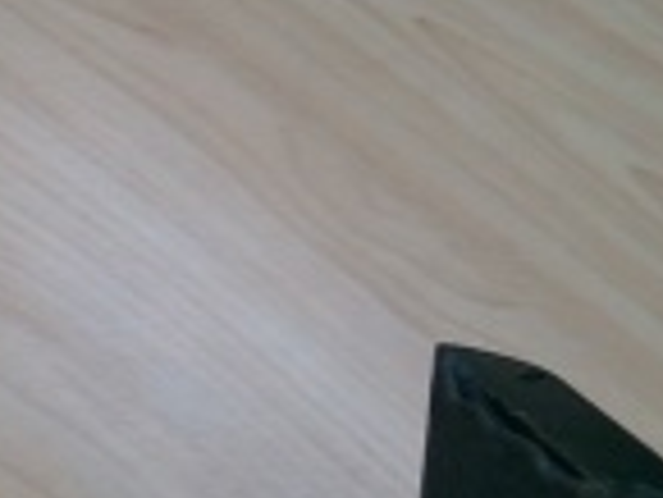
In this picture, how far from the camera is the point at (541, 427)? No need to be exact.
That's 9 cm.
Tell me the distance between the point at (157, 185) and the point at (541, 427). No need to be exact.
~18 cm
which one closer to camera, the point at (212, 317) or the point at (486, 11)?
The point at (212, 317) is nearer the lens.
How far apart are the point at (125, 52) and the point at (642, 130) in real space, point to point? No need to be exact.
Looks like 14 cm.
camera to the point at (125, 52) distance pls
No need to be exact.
Its depth is about 28 cm.
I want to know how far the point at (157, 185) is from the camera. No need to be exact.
It's 26 cm away.
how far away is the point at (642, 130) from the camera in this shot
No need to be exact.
About 30 cm.
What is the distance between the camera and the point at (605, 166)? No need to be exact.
It's roughly 29 cm from the lens.
